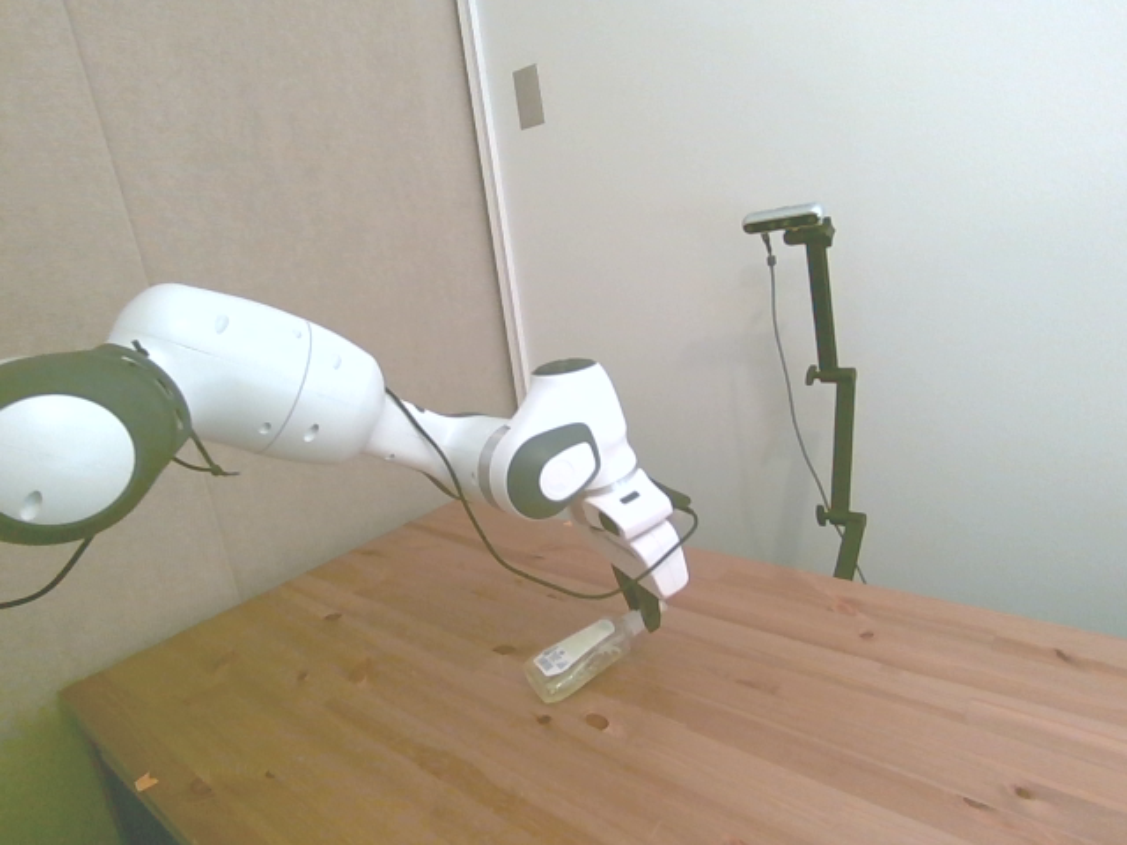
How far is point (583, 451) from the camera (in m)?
0.67
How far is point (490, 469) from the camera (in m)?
0.66
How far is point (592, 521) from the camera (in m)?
0.74
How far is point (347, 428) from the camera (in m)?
0.52
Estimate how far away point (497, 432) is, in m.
0.68
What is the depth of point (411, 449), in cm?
68.6
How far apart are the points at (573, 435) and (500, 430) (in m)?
0.07
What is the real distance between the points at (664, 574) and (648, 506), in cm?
7.2
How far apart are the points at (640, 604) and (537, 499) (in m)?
0.24
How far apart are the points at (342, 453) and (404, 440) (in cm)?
14.7
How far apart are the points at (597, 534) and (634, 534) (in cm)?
11.8
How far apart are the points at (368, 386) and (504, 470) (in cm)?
16.8
